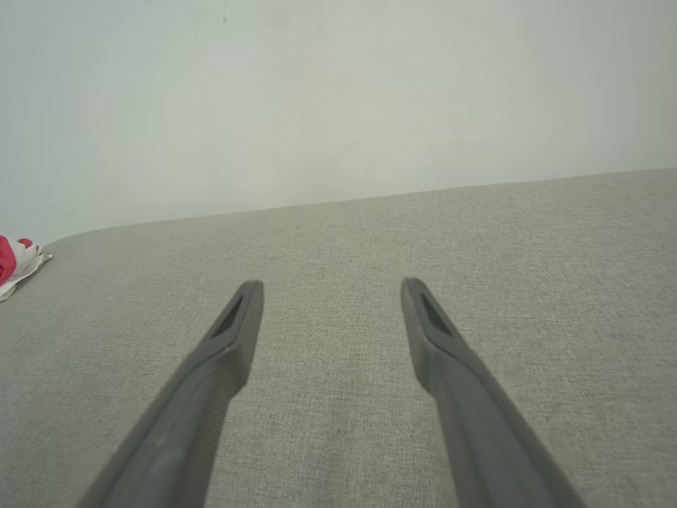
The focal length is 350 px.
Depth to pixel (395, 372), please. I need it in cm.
19.8 cm
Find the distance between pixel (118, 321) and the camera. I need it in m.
0.297 m
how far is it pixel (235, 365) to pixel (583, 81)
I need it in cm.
60.4 cm
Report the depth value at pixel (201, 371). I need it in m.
0.076 m
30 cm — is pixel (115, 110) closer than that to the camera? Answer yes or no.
no
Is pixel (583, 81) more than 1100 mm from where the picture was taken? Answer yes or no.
no
